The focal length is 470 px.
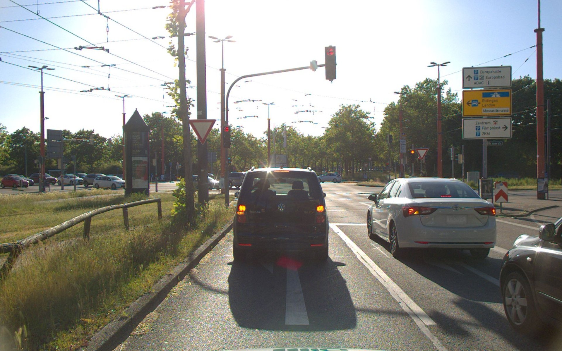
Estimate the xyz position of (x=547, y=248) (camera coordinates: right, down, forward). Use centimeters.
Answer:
(247, 68, 445)

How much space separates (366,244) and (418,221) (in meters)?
2.36

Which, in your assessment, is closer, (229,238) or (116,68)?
(229,238)

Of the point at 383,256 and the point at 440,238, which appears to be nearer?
the point at 440,238

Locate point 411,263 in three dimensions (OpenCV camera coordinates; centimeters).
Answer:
(222, 153, 833)

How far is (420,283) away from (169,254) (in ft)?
13.2

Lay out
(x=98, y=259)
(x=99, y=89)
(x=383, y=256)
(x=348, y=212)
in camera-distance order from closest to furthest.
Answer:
(x=98, y=259) → (x=383, y=256) → (x=348, y=212) → (x=99, y=89)

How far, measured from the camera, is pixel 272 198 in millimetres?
9757

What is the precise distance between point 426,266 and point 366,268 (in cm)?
110

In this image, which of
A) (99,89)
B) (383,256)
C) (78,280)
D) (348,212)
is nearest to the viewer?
(78,280)

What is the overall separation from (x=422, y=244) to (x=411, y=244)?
27 centimetres

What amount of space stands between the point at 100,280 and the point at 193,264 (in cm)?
177

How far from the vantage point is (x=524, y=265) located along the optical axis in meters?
4.81

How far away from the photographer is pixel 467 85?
22.4 meters

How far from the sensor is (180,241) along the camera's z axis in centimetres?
928

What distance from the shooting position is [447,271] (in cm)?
759

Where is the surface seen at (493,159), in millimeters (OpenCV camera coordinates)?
(31709, -1950, 71894)

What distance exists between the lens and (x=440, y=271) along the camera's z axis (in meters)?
7.59

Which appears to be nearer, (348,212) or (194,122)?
(194,122)

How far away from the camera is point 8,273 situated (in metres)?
4.39

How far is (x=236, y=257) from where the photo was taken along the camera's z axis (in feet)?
28.5

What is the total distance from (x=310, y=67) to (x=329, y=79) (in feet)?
3.32

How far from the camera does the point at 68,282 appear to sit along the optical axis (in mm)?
5186
